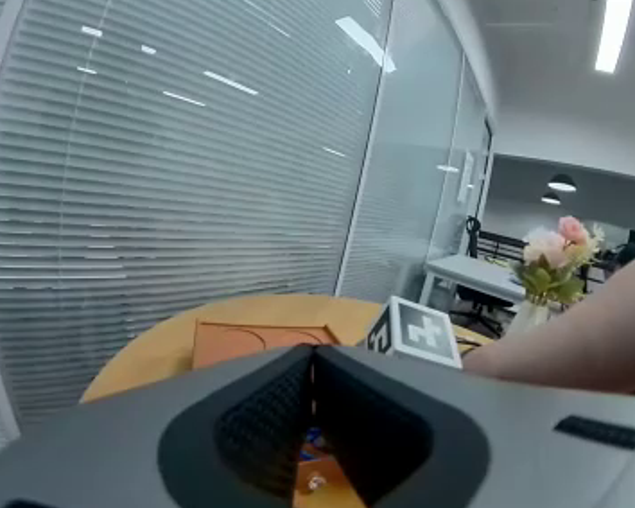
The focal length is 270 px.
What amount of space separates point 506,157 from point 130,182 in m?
4.384

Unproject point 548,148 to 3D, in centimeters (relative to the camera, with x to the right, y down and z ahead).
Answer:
(310.7, -129.9, 284.1)

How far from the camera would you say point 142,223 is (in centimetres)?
51.6

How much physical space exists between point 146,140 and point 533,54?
4.536 m

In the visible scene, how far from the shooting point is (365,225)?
1.158 metres

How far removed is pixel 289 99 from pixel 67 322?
30.97 inches

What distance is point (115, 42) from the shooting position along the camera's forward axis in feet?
1.107

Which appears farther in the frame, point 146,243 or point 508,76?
point 508,76

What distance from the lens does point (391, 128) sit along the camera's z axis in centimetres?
109.8

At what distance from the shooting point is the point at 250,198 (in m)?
0.698

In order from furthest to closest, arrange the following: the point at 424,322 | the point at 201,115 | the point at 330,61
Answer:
1. the point at 330,61
2. the point at 201,115
3. the point at 424,322

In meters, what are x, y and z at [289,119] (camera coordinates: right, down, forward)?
(-0.077, -0.381, 0.703)

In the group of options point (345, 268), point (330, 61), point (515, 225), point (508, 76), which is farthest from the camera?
point (515, 225)

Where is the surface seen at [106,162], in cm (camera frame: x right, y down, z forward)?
(-41.0, -16.8, 42.0)

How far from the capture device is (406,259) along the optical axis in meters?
1.660

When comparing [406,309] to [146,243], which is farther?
[146,243]

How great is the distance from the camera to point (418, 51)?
1.107 m

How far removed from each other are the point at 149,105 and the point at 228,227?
0.350 meters

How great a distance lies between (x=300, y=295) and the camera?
2.862ft

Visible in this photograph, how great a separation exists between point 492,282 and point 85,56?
2008 mm

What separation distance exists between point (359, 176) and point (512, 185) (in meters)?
5.177

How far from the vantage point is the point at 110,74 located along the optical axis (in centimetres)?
35.8

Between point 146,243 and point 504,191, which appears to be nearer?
point 146,243
